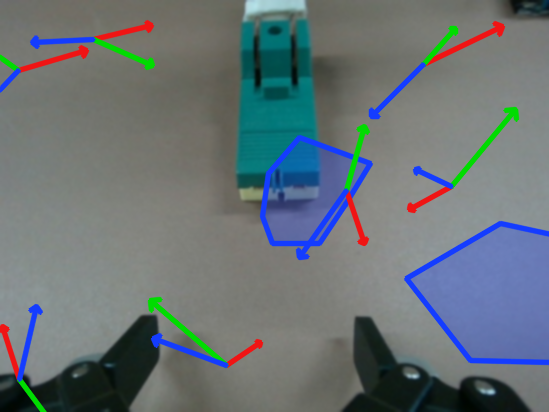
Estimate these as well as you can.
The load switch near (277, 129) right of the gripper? Yep.
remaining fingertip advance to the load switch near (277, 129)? Approximately 2.4 cm.
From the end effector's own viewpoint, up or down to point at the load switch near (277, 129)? Up.
